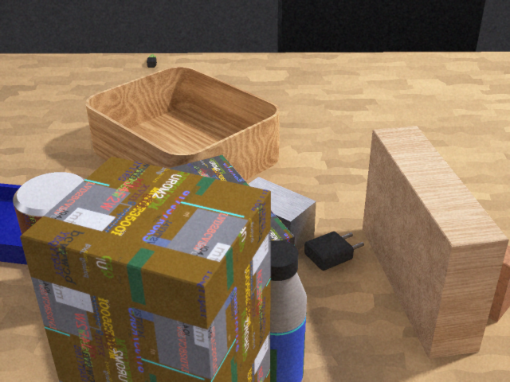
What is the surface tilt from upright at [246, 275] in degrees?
0
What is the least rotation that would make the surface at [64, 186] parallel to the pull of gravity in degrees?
90
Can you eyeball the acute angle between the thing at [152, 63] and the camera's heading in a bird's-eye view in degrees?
3
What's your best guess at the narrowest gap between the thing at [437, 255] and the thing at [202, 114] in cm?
16.3
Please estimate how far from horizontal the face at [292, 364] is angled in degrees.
90
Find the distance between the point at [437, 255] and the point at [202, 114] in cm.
50.1
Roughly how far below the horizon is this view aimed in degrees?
34
